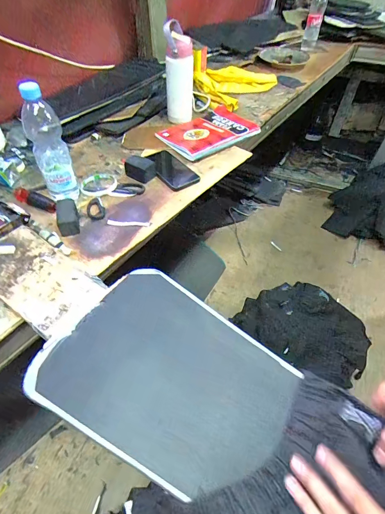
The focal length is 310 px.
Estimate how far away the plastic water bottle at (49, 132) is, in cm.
62.2
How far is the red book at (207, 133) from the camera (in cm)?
88.3
